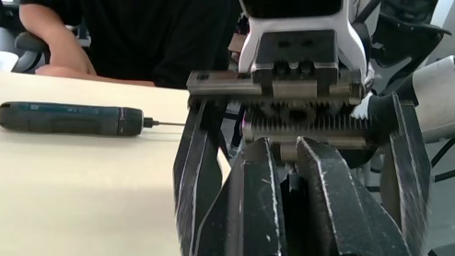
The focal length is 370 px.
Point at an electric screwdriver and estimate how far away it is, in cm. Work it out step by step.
Pixel: (71, 119)
Edge pixels: (88, 134), (89, 105)
Span in the image = sqrt((89 - 88)^2 + (134 - 105)^2) = 29 px
Real span: about 3.9 cm
Depth = focal length * real span / span in the image = 370 * 3.9 / 29 = 49.8 cm
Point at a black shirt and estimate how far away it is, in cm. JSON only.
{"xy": [135, 1], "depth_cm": 87.2}
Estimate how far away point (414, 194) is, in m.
0.11
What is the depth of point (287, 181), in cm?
7.9
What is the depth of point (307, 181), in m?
0.08
